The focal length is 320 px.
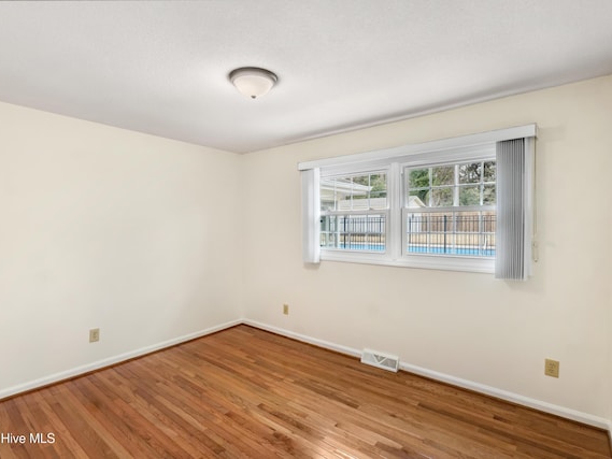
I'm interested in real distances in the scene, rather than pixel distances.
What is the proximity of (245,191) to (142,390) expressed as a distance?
2637 mm

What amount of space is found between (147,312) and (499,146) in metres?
3.70

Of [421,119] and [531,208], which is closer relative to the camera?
[531,208]

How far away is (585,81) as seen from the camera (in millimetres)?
2225

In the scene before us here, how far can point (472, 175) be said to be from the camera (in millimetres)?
2744

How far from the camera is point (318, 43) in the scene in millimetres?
1771

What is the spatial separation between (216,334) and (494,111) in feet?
12.4

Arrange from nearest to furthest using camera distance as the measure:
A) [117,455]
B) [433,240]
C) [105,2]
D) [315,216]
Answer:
[105,2] → [117,455] → [433,240] → [315,216]

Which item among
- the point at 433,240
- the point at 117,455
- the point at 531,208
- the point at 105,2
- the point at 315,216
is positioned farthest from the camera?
the point at 315,216

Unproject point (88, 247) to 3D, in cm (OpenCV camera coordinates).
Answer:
(-206, 17, 302)

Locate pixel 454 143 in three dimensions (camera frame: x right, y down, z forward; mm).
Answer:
(1248, -724, 2711)

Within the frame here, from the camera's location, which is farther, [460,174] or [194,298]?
[194,298]

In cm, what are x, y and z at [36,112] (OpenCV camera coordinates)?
(-229, -99, 269)

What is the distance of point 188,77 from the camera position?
216cm

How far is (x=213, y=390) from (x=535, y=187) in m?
2.99

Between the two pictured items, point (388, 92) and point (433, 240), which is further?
point (433, 240)

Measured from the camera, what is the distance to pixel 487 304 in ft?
8.57

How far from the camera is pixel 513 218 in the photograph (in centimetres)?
241

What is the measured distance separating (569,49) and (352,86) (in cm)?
127

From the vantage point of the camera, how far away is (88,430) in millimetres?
2142

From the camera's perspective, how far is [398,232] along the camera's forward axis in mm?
3107

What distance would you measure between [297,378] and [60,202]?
265 centimetres

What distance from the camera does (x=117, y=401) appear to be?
250 centimetres
